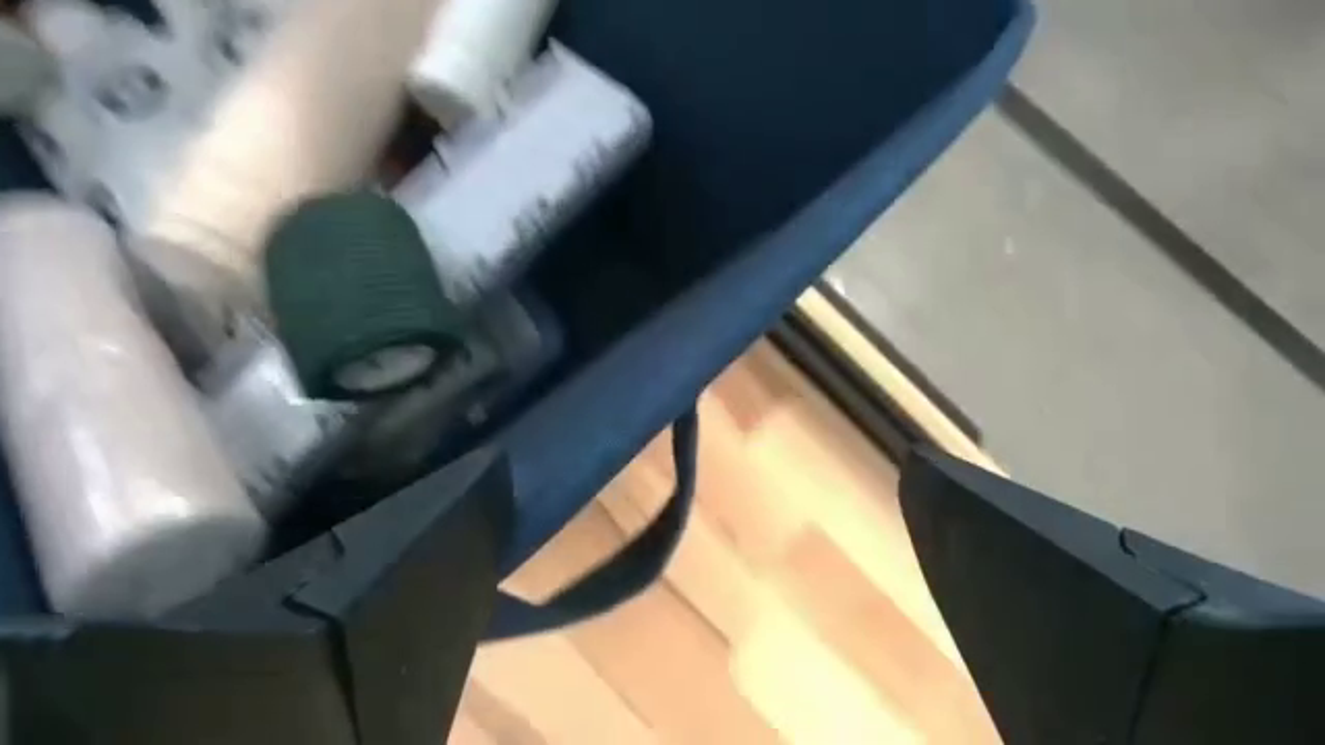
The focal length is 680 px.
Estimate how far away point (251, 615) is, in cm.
5.7
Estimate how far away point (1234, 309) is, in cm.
141.7
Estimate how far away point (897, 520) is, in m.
0.349
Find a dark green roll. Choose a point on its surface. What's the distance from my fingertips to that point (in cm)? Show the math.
Where the fingertips would meet: pixel (726, 488), depth ≈ 10.9 cm
Dark green roll: pixel (355, 290), depth ≈ 19.0 cm
Forward = object depth − fingertip depth = 19.0 − 10.9 = 8.1 cm
Right of the fingertips ≈ -9.7 cm
Down from the fingertips ≈ -4.2 cm
Total distance = √(forward² + right² + down²) = √(8.1² + (-9.7)² + (-4.2)²) = 13.3 cm
